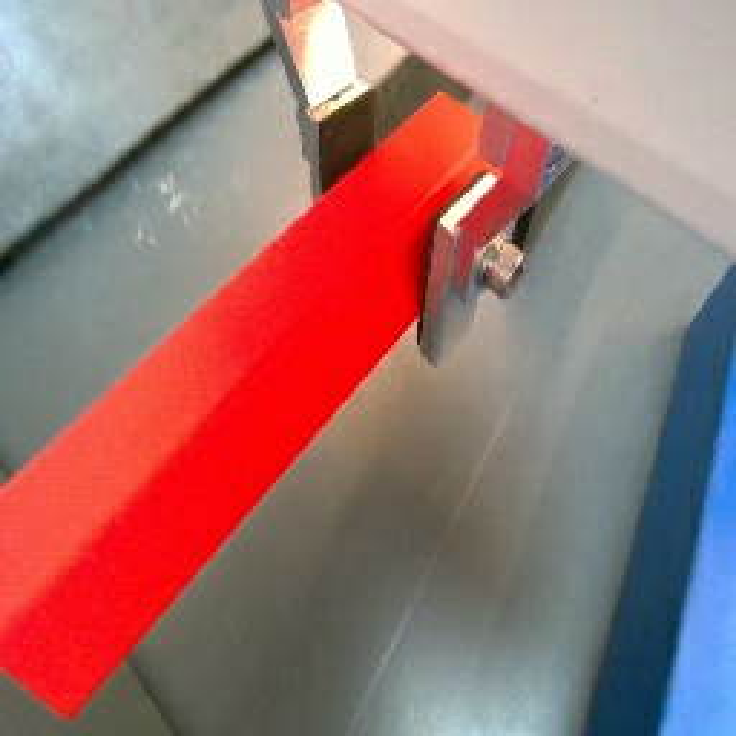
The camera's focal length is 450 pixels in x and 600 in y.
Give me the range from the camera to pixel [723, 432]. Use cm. 13.9
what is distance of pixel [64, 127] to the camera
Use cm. 25.6
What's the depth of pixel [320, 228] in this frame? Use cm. 12.5
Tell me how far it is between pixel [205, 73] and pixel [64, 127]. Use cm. 9.2
